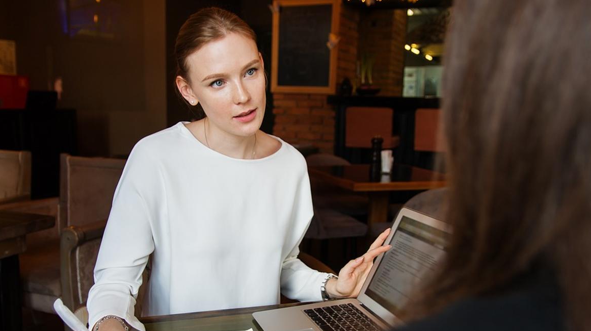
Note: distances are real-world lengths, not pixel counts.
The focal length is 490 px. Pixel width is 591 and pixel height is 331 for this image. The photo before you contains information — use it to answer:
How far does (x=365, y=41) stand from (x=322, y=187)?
4.34 m

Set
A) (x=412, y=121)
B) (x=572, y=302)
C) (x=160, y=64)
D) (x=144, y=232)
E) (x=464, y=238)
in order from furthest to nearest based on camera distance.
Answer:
(x=160, y=64), (x=412, y=121), (x=144, y=232), (x=464, y=238), (x=572, y=302)

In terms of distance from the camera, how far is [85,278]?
1.88 meters

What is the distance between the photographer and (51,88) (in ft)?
21.5

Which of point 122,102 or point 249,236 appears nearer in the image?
point 249,236

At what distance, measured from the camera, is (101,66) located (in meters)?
6.80

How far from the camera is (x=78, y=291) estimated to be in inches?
73.6

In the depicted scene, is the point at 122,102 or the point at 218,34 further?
the point at 122,102

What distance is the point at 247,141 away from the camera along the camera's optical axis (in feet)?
4.39

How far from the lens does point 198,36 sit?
1212mm

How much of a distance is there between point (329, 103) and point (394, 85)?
2.97 meters

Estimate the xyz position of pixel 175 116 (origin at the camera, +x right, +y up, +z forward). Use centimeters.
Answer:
(-173, 70, 707)

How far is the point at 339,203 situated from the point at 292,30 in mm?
2736

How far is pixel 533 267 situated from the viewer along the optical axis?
34 centimetres

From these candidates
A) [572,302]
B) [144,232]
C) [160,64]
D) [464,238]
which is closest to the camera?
[572,302]

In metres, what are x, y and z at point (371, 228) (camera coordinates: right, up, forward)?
(0.45, -0.37, 2.91)

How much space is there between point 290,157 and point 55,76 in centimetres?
617

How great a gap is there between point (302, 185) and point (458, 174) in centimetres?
105

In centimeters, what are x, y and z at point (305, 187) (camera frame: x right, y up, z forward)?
(3, -6, 141)

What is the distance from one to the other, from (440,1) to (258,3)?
9.60ft

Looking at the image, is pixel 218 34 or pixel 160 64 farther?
pixel 160 64

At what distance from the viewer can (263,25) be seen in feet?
23.8

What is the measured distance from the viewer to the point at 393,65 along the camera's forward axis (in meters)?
7.65
